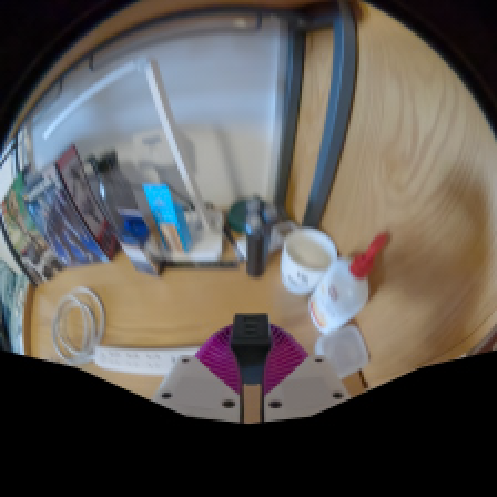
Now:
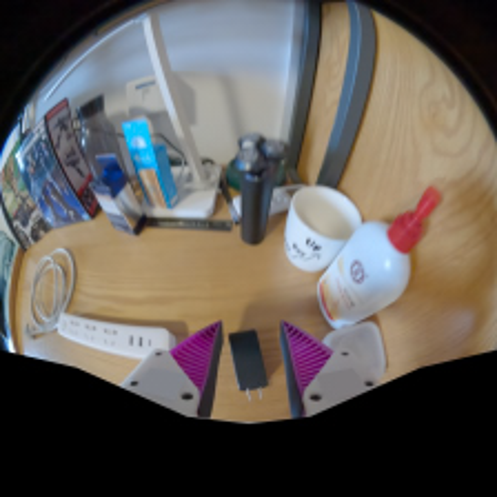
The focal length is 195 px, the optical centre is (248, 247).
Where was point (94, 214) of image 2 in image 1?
[112, 256]
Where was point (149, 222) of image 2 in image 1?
[169, 265]
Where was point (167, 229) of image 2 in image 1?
[185, 270]
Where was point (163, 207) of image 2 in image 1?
[180, 252]
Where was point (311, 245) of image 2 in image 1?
[301, 276]
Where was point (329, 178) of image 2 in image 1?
[312, 219]
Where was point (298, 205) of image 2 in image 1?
[289, 246]
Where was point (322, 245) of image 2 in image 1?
[309, 275]
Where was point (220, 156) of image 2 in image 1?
[219, 199]
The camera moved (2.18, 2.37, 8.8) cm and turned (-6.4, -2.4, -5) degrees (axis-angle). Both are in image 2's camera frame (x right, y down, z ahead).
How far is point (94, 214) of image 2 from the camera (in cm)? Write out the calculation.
In image 1: (112, 256)
Lens distortion: too large to triangulate
Depth ≈ 32.8 cm
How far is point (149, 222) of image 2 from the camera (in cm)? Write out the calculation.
In image 1: (169, 265)
Lens distortion: too large to triangulate
Depth ≈ 31.8 cm
